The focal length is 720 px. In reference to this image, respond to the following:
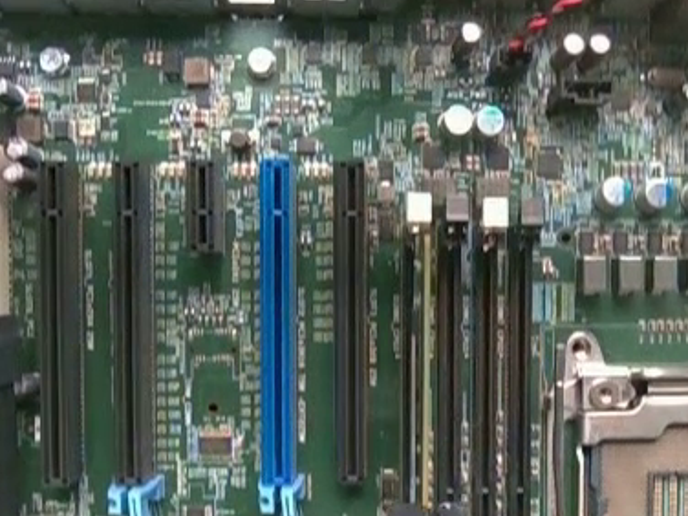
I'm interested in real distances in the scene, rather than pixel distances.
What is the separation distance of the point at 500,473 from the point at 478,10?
13.6 centimetres

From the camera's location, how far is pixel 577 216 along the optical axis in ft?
0.69

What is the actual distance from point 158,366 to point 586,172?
5.46 inches

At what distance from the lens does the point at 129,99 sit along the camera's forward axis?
8.47 inches

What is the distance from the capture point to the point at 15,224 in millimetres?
214

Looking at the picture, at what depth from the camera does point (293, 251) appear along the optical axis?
20.7 centimetres

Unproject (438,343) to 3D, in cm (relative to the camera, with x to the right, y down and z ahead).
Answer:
(2.8, 2.5, 20.9)

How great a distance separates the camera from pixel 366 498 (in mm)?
210

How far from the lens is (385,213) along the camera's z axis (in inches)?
8.35

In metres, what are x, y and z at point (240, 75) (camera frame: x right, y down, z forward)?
(-0.030, -0.053, 0.215)

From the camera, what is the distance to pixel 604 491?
0.675 feet

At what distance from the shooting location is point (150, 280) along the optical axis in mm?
212

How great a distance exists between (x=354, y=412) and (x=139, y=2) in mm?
129

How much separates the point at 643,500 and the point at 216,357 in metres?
0.13

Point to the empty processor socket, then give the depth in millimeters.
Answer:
(683,500), 206 millimeters
